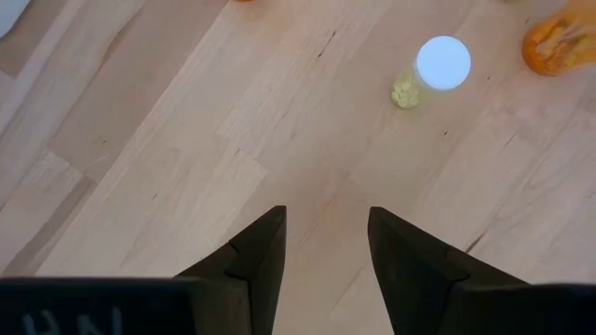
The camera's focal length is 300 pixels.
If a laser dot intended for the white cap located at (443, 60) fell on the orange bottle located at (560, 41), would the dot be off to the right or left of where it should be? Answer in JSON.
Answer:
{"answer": "right"}
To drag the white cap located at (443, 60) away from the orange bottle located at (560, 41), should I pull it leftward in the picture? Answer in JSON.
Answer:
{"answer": "yes"}
